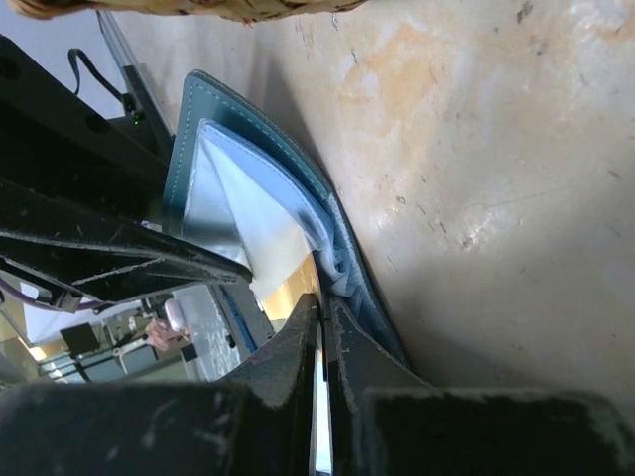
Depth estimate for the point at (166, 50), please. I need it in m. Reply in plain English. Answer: From the viewpoint of this photo, the point at (166, 50) is 0.288 m away.
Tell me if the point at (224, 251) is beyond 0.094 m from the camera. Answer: yes
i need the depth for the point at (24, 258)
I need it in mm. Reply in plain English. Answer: From the viewpoint of this photo, the point at (24, 258) is 173 mm away.
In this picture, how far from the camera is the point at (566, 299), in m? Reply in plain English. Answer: The point at (566, 299) is at a depth of 0.068 m.
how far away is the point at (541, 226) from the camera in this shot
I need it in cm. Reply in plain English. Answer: The depth of the point at (541, 226) is 6.8 cm.
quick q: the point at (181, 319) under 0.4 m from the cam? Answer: no
